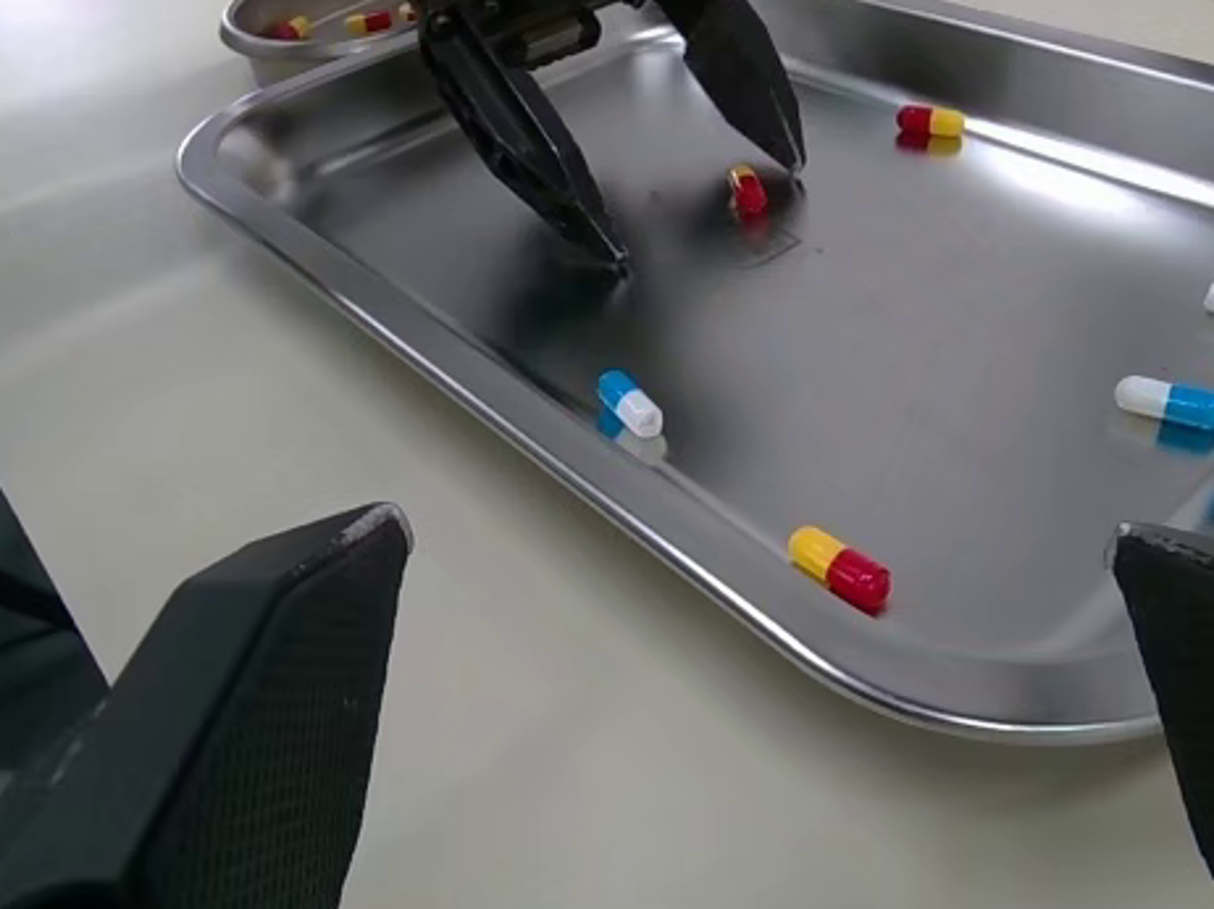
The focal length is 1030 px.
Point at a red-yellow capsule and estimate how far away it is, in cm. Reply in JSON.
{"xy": [821, 553], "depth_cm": 18.2}
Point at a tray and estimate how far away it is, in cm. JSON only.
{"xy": [884, 366], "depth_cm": 22.9}
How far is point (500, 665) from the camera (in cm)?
18.0
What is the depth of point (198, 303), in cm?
27.9
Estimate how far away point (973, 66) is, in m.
0.316
